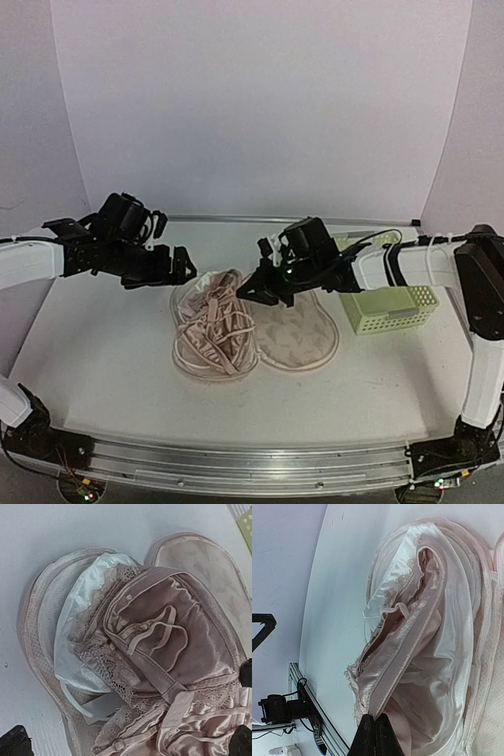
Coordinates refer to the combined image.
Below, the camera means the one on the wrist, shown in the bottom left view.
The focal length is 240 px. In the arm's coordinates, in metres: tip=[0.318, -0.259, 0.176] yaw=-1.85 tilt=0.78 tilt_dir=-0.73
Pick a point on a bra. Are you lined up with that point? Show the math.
Bra: pixel (174, 632)
Where the gripper would land if lowered straight down: (74, 706)
Error right in the image ≈ 0.072 m
Error up in the image ≈ 0.068 m
Image right, in the arm's axes = (cos(yaw), sin(yaw)) = (cos(-1.85), sin(-1.85)) = (-0.276, -0.961)
Image up, in the arm's axes = (-sin(yaw), cos(yaw)) = (0.961, -0.276)
Move = error right × image right + error up × image up = 0.072 × (-0.276, -0.961) + 0.068 × (0.961, -0.276) = (0.045, -0.088) m
Goal = tip + move = (0.318, -0.259) + (0.045, -0.088) = (0.363, -0.347) m
Length of the move = √(0.045² + (-0.088)²) = 0.099 m
Lined up (within 0.02 m)? 0.099 ≥ 0.02, so no
